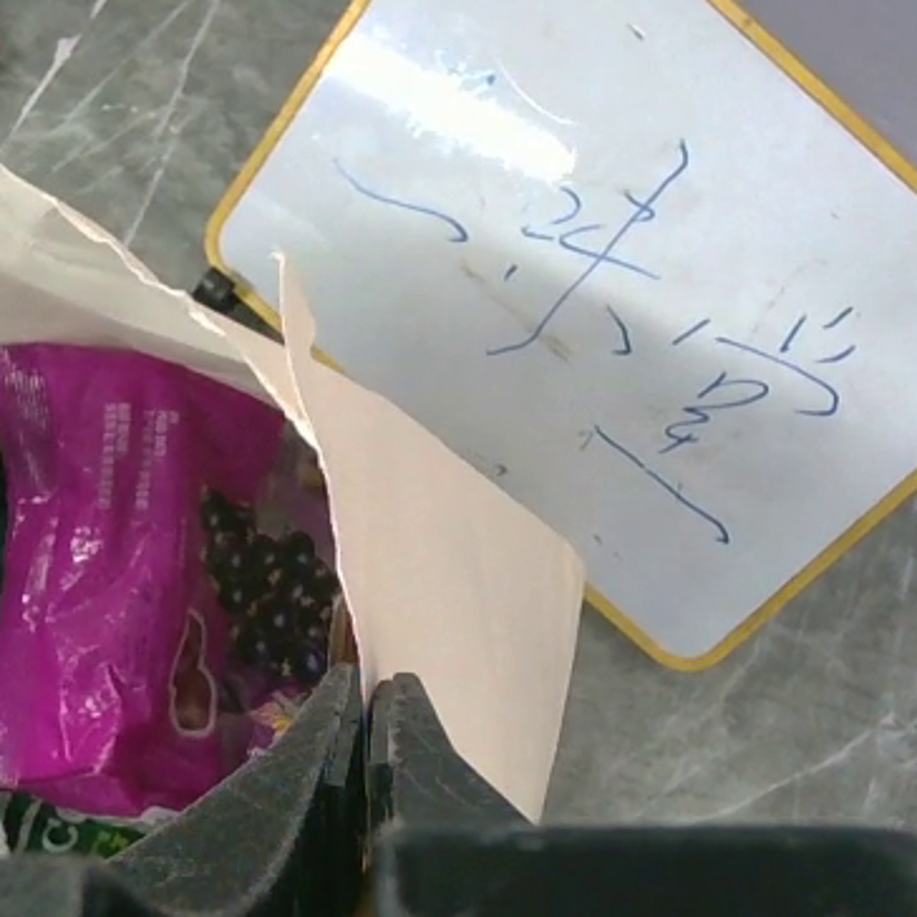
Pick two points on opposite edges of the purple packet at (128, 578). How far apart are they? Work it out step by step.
Physical size ≈ 12.9 cm
Endpoints: (124, 815), (132, 354)
Size in pixels = √((132 − 124)² + (815 − 354)²) = 461 px
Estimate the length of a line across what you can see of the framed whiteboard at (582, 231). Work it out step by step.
Physical size ≈ 29.9 cm
Endpoints: (343, 19), (893, 507)
Size in pixels = √((893 − 343)² + (507 − 19)²) = 735 px
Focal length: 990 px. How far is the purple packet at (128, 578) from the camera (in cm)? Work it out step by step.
Distance = focal length × physical size ÷ size in pixels = 990 × 12.9 ÷ 461 = 27.7 cm
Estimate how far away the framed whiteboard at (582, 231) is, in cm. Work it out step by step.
Distance = focal length × physical size ÷ size in pixels = 990 × 29.9 ÷ 735 = 40.3 cm
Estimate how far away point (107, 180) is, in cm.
47.5
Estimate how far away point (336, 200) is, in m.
0.419
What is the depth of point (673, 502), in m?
0.429
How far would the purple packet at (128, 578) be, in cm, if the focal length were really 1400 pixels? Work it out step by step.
Distance = focal length × physical size ÷ size in pixels = 1400 × 12.9 ÷ 461 = 39.2 cm
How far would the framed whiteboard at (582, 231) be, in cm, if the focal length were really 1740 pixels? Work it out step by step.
Distance = focal length × physical size ÷ size in pixels = 1740 × 29.9 ÷ 735 = 70.8 cm
